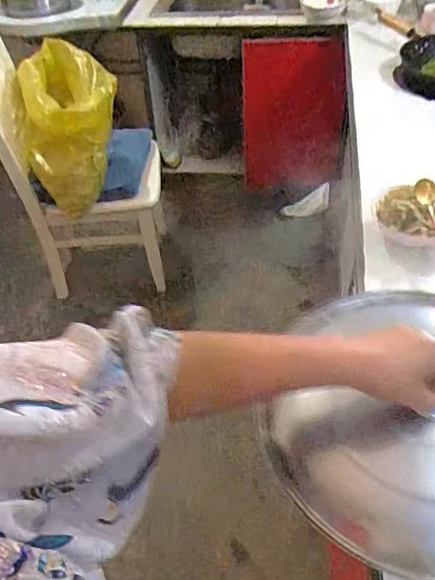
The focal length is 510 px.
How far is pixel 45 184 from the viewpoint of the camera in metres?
1.743

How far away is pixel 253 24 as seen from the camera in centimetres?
198.6

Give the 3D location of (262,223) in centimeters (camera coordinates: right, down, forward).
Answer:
(18.7, -26.6, 215.2)

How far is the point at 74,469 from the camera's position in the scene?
32.2 centimetres

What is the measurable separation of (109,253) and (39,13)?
0.943m

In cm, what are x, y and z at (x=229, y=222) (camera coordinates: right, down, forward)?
(5.4, -29.2, 230.1)

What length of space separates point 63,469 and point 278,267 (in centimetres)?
190.9

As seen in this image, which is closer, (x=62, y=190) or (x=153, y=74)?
(x=62, y=190)

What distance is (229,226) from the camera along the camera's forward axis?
90.37 inches

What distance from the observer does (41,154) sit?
1.667 m

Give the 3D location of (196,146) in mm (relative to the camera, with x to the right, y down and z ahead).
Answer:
(-109, -740, 2766)

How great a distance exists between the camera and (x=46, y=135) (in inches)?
65.22

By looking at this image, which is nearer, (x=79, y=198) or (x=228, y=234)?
(x=79, y=198)

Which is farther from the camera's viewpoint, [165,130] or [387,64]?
[165,130]

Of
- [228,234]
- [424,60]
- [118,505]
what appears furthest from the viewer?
[228,234]

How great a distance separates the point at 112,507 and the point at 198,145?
2529mm

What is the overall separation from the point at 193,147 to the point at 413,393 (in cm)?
247.2

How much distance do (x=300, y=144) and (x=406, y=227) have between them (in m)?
1.754

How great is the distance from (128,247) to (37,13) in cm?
94.7

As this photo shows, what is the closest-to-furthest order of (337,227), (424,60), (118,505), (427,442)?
1. (118,505)
2. (427,442)
3. (424,60)
4. (337,227)

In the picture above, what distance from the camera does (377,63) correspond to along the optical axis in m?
1.656

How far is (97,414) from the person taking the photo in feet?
1.038

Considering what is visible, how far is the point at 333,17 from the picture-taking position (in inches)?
76.08
